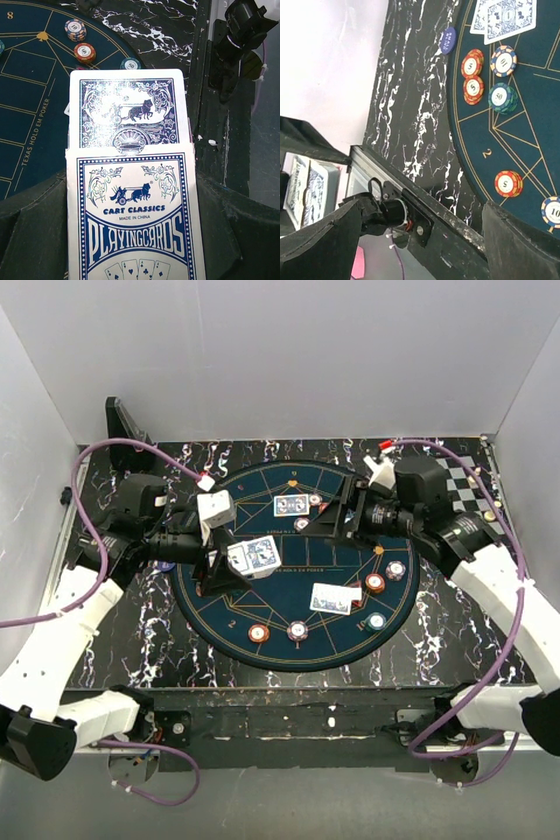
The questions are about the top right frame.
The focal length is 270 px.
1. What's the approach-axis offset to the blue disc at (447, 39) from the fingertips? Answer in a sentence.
Projected onto the approach axis, the distance from the fingertips to the blue disc at (447, 39) comes to 430 mm.
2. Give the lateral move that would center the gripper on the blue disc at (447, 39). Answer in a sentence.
The TCP must translate sideways to align with the blue disc at (447, 39), by 46 mm right.
